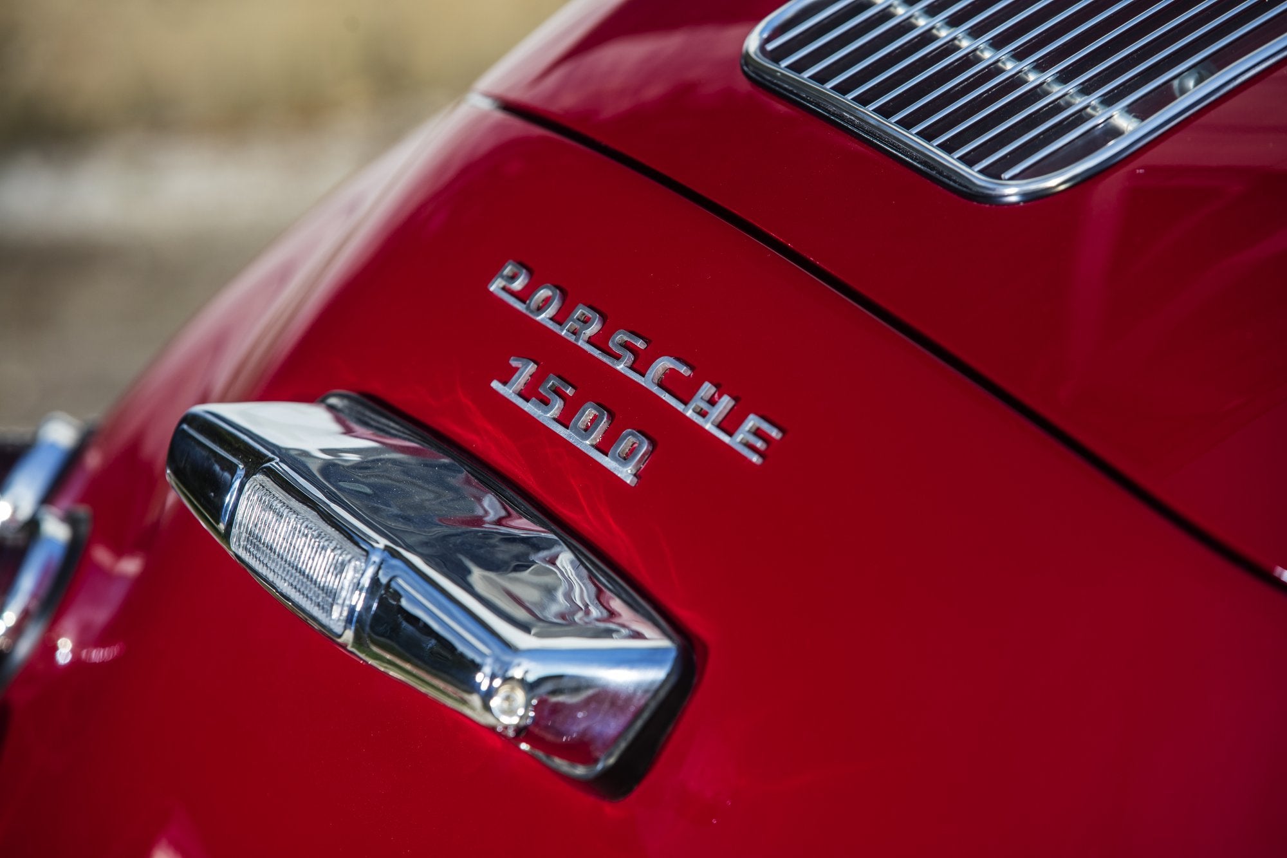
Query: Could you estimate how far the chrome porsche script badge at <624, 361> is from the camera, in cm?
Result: Approximately 66.3 cm
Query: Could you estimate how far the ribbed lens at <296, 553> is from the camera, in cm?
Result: Approximately 63.3 cm
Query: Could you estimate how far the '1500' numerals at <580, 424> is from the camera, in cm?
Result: Approximately 66.0 cm
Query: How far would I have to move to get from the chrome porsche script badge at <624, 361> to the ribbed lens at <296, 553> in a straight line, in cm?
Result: Approximately 13.9 cm
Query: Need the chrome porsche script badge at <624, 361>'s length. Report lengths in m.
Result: Approximately 0.121 m
